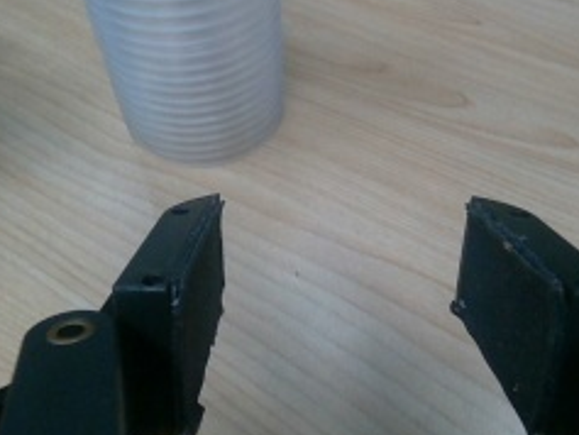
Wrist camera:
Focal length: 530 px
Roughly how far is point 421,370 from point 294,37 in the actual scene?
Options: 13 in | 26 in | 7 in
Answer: 7 in
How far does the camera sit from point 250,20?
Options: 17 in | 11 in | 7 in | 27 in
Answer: 7 in
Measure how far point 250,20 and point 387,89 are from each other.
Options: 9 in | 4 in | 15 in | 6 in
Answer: 4 in
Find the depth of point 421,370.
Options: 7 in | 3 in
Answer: 7 in
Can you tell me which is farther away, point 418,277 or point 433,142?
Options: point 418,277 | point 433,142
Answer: point 433,142
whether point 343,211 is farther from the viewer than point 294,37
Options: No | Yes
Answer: No
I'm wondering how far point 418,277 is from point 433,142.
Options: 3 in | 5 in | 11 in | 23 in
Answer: 3 in
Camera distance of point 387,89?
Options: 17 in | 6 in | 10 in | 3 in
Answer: 10 in
